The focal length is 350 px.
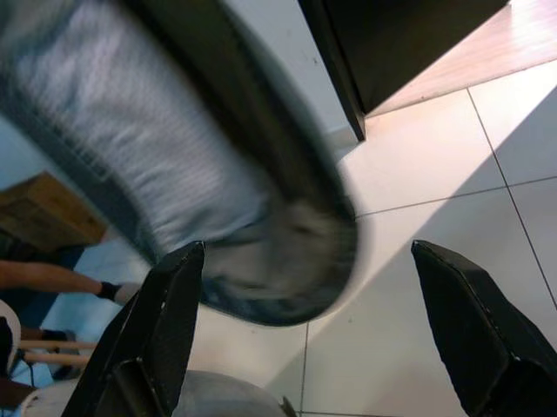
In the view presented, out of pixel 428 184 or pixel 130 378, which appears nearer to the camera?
pixel 130 378

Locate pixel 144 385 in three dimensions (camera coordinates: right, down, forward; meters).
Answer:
(-0.027, 0.037, 0.071)

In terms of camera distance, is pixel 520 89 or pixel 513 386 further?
pixel 520 89

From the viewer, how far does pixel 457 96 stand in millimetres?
1110

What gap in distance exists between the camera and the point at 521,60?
1065 millimetres

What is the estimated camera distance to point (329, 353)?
86.9cm

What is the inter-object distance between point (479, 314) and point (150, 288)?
7.6 centimetres

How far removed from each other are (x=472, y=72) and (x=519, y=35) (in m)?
0.188

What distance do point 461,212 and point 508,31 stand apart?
0.712 metres

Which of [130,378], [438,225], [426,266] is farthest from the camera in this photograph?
[438,225]

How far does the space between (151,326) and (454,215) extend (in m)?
0.956

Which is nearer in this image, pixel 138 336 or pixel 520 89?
pixel 138 336

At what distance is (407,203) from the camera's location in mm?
984

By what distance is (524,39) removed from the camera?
1105 millimetres

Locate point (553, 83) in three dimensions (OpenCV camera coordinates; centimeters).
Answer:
(75.9, -33.4, 96.8)

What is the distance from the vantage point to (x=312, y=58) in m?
1.034

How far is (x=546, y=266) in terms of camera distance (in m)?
0.747

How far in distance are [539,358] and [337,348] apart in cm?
86.8

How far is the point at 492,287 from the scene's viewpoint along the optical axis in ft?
0.276

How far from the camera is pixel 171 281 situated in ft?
0.285

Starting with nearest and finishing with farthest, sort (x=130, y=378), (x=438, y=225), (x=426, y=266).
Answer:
(x=130, y=378) → (x=426, y=266) → (x=438, y=225)

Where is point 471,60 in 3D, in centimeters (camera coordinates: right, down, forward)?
(64.5, -48.3, 116.9)

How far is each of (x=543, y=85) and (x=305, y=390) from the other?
1049 millimetres
